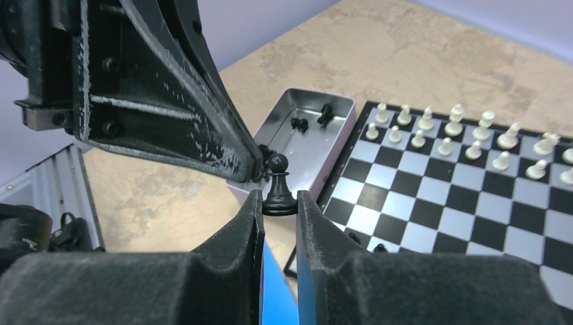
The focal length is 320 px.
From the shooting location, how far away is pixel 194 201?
0.468 m

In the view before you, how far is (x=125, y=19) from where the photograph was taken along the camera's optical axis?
13.9 centimetres

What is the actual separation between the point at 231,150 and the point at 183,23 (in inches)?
2.64

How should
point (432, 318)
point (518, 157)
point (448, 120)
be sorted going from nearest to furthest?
point (432, 318) → point (518, 157) → point (448, 120)

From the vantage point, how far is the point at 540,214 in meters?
0.332

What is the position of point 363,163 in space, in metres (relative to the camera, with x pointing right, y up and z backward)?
(0.102, -0.001, -0.419)

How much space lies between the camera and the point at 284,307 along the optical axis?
341 mm

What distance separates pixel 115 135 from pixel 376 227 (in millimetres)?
296

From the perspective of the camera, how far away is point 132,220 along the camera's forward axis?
0.474 meters

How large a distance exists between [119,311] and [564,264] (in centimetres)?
40.1

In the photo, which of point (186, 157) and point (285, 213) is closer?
point (285, 213)

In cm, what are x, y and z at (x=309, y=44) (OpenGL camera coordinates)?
(4.6, 23.6, -63.1)

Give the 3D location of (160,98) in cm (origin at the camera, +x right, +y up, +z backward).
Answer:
(-5.8, 3.0, -14.4)

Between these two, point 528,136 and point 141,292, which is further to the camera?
point 528,136

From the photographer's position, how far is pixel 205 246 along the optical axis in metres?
0.083

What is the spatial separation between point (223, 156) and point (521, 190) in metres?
0.361

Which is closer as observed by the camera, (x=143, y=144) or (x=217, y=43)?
(x=143, y=144)

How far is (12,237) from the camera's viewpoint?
32.1 cm

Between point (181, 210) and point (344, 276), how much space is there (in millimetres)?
456

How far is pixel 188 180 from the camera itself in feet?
1.619

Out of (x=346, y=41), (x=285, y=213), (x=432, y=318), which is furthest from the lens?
(x=346, y=41)

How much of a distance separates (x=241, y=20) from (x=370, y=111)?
0.342 metres

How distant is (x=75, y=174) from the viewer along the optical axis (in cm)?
56.0
